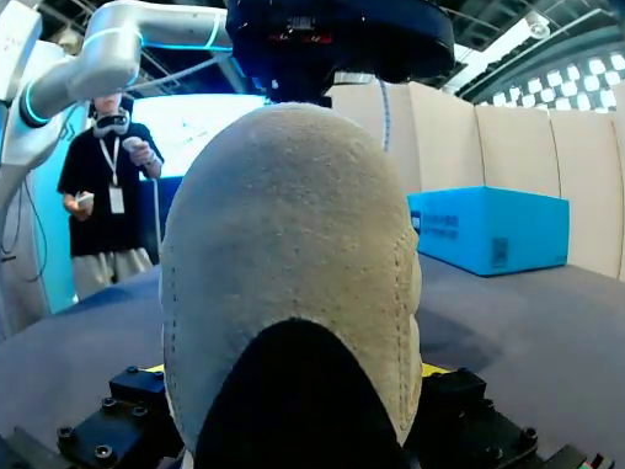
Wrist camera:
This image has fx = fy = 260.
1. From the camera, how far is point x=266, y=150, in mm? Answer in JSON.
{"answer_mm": 67}
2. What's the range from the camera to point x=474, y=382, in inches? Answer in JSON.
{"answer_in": 2.6}
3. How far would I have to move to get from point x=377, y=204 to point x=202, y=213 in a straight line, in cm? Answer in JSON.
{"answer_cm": 4.7}
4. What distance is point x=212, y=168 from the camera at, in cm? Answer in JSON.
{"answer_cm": 6.9}
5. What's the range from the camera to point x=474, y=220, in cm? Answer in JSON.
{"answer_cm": 36.2}
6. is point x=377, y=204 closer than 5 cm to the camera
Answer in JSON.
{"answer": false}
